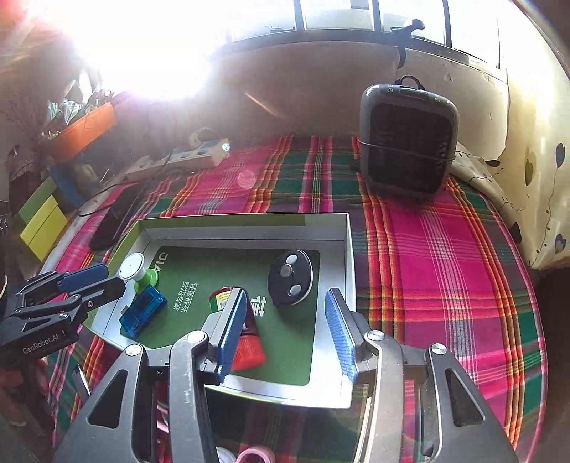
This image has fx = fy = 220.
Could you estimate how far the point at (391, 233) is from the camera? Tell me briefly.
Somewhere near 20.6 cm.
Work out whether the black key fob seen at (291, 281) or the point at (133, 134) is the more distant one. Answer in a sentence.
The point at (133, 134) is the farther one.
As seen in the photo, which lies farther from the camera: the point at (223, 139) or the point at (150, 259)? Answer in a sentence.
I'd go with the point at (223, 139).
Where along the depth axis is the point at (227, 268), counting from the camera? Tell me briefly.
Maybe 20.3 cm.
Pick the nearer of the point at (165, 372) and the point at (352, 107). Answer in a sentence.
The point at (165, 372) is nearer.
